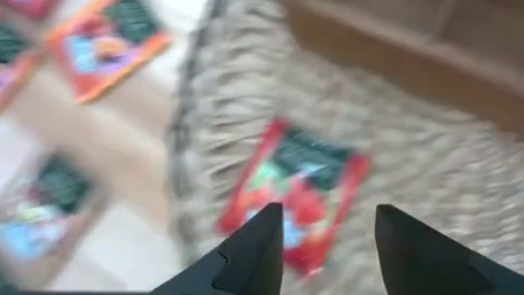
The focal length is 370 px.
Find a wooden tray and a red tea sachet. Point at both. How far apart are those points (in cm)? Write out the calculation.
Wooden tray: at (495, 24), depth ≈ 21.4 cm
Red tea sachet: at (305, 172), depth ≈ 22.1 cm
Offset across the image ≈ 13.9 cm
Depth offset = 22.1 - 21.4 = 0.7 cm
Total distance = √(offset across the image² + depth offset²) = √(13.9² + 0.7²) = 13.9 cm
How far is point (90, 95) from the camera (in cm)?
26.1
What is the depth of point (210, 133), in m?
0.240
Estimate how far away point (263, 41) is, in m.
0.246
